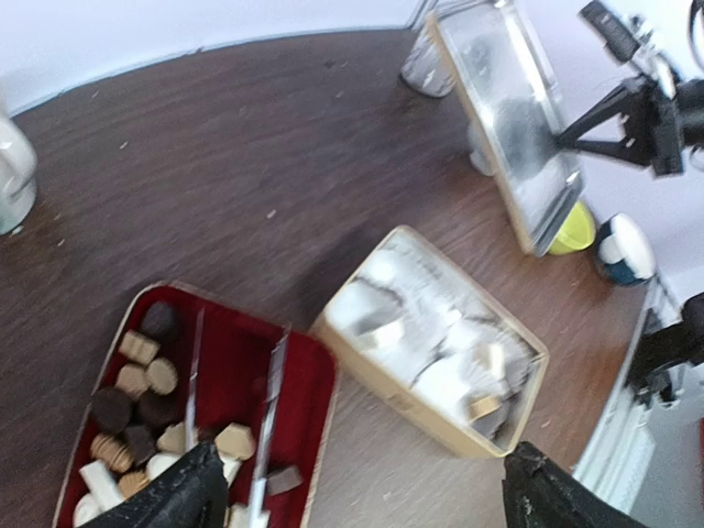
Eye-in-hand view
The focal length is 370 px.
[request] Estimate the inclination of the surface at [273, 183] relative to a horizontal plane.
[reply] Approximately 0°
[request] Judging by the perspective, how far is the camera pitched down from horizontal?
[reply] Approximately 56°
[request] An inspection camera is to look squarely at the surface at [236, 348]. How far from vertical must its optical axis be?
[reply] Approximately 1°
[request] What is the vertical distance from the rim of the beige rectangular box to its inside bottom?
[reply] Approximately 3.7 cm
